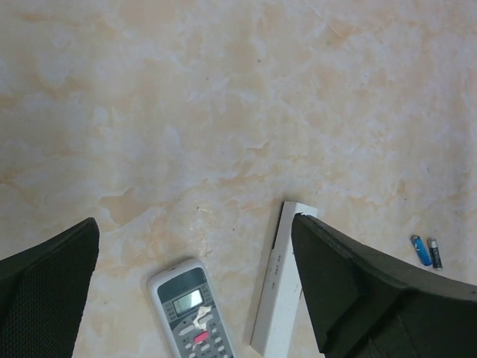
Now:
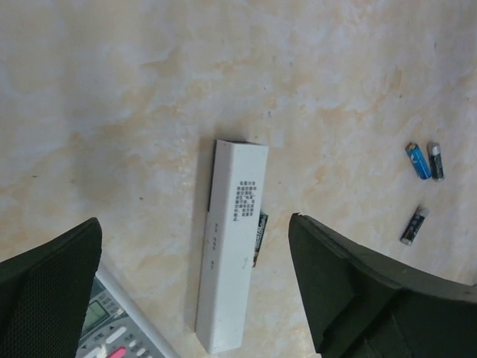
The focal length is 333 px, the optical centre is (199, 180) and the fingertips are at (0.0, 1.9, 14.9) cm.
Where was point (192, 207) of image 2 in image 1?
[262, 243]
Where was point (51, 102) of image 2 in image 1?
[198, 159]
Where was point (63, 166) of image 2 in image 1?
[195, 197]
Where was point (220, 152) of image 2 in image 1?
[286, 208]
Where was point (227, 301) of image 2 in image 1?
[281, 315]
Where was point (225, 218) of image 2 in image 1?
[287, 250]
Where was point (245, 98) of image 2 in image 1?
[302, 179]
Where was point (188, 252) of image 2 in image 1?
[255, 276]
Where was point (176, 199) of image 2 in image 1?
[254, 235]
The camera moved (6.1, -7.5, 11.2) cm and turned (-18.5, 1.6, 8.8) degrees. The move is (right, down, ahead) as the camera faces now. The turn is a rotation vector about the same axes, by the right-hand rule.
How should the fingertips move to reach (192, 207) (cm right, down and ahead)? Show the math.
Match in image 1: (262, 243)
Lens distortion: small
Without the rotation = (262, 243) rotated by (18.5, -1.6, -8.8) degrees = (253, 125)
Disparity in y = 125 - 207 = -82 px
Pixels from centre = 125 - 180 = -55 px
Depth = (focal length * move down - pixels from centre * move ahead) / disparity = (333 * (-7.5) - (-55) * 11.2) / (-82) = (-2497.5 - (-616)) / (-82) = -1881.5 / (-82) = 22.9 cm
Right of the camera = (x - centre x) * depth / focal length = (192 - 199) * 22.9 / 333 = -0.5 cm
Down from the camera = (y - centre y) * depth / focal length = (207 - 180) * 22.9 / 333 = 1.9 cm
Offset = (right, down, depth) - fingertips = (-0.5, 1.9, 22.9) - (0.0, 1.9, 14.9) = (-0.5, 0.0, 8.0) cm
Would the fingertips close on that exact spot? no
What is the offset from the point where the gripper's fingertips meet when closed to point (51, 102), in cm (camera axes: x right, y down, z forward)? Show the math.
Match in image 1: (198, 159)
Lens distortion: small
Without the rotation = (198, 159) rotated by (18.5, -1.6, -8.8) degrees = (176, 46)
Disparity in x = 176 - 51 = 125 px
Pixels from centre = 176 - 199 = -23 px
Depth = (focal length * move right - pixels from centre * move ahead) / disparity = (333 * 6.1 - (-23) * 11.2) / 125 = (2031.3 - (-257.6)) / 125 = 2288.9 / 125 = 18.3 cm
Right of the camera = (x - centre x) * depth / focal length = (51 - 199) * 18.3 / 333 = -8.1 cm
Down from the camera = (y - centre y) * depth / focal length = (102 - 180) * 18.3 / 333 = -4.3 cm
Offset = (right, down, depth) - fingertips = (-8.1, -4.3, 18.3) - (0.0, 1.9, 14.9) = (-8.1, -6.2, 3.4) cm
Would the fingertips close on that exact spot? no
